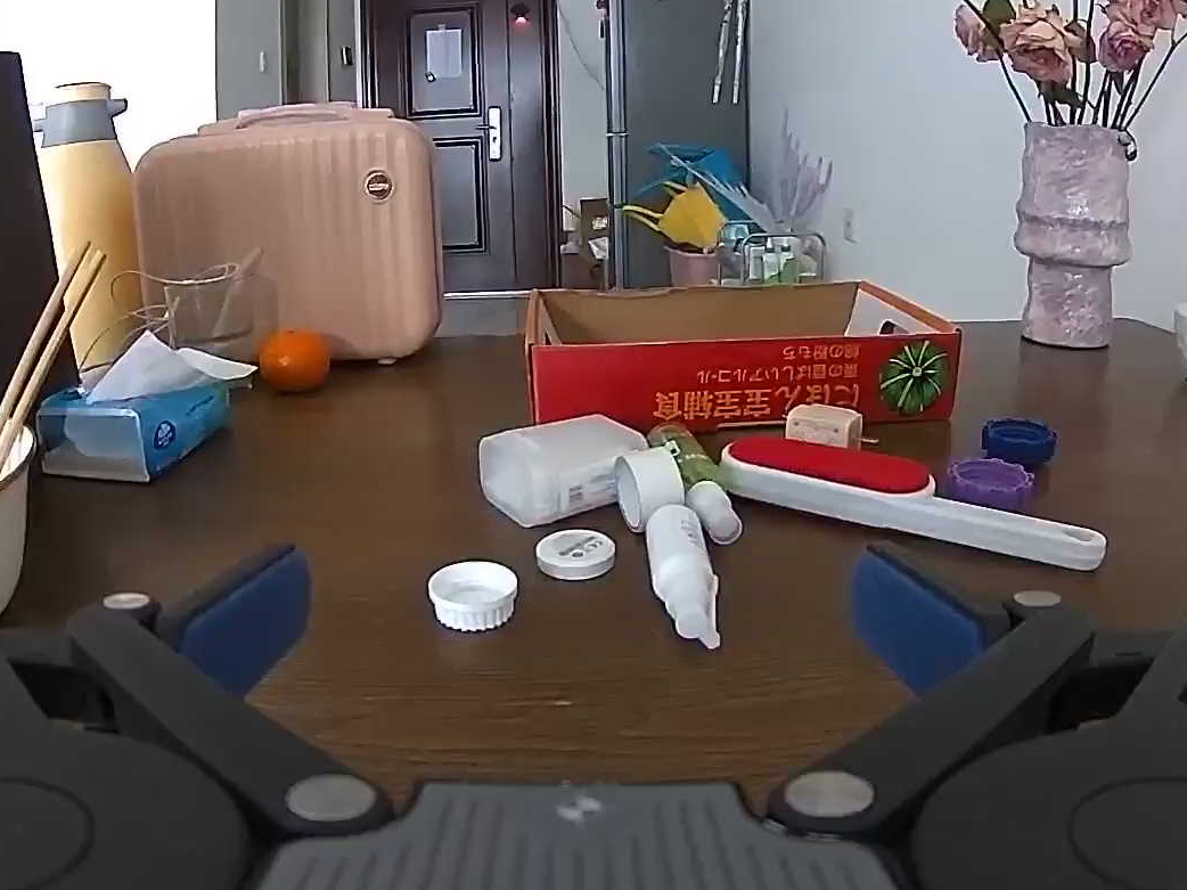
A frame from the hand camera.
If the camera were centred on the white ribbed cap near 472,596 and should pan to centre the white squeeze bottle near 682,562, which pan direction would be an error, right or left? left
In image pixel coordinates, with x growing rightward, does the white squeeze bottle near 682,562 have a larger x value than the white ribbed cap near 472,596? yes
